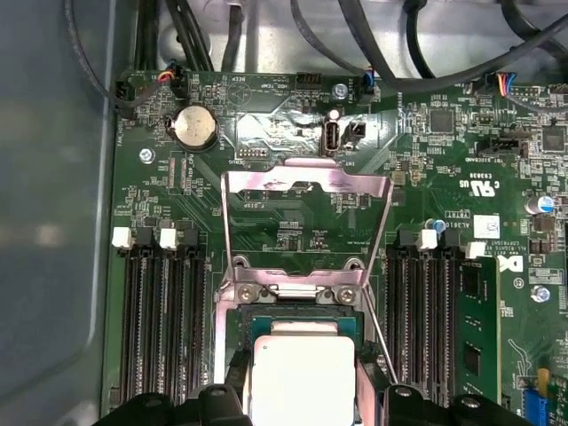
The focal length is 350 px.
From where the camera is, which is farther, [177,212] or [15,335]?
[177,212]

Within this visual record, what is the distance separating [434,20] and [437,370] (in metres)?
0.187

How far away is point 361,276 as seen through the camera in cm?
16.7

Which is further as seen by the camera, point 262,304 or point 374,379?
point 262,304

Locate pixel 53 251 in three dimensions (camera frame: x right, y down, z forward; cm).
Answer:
(-8.7, 1.3, 13.2)

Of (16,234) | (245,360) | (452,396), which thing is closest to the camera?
(16,234)

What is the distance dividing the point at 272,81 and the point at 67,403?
17.1 centimetres

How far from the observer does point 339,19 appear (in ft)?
0.643

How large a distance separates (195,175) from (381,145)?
94 mm

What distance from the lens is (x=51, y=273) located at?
5.14 inches

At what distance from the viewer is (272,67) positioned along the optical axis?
194 mm

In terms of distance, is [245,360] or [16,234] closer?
[16,234]

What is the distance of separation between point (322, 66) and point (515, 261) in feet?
0.470

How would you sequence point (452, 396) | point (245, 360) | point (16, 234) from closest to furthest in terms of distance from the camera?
1. point (16, 234)
2. point (245, 360)
3. point (452, 396)

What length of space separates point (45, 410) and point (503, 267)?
20.9cm

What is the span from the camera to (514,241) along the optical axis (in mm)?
175

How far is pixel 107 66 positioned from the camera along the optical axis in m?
0.168

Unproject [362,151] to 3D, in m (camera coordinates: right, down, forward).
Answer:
(0.040, -0.033, 0.177)

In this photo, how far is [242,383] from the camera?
0.395ft

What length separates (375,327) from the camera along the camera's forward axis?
169mm

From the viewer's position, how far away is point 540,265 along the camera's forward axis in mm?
175

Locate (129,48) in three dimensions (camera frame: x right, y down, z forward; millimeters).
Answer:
(-83, -91, 187)

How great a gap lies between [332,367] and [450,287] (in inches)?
2.74
